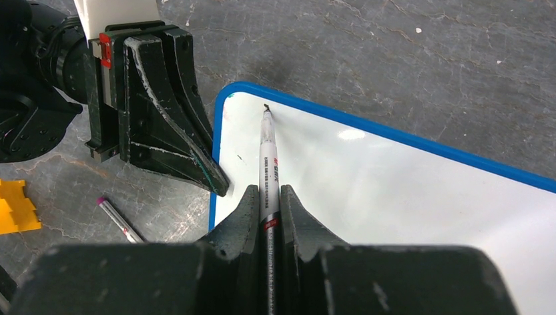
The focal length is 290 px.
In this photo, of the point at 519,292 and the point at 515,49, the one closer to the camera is the point at 519,292.
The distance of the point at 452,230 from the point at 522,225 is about 36 mm.
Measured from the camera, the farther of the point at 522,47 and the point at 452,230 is the point at 522,47.
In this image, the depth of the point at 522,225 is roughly 170 mm.
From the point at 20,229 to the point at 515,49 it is 612 mm.
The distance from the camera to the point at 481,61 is 337 mm.
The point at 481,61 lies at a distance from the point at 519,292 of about 260 mm.
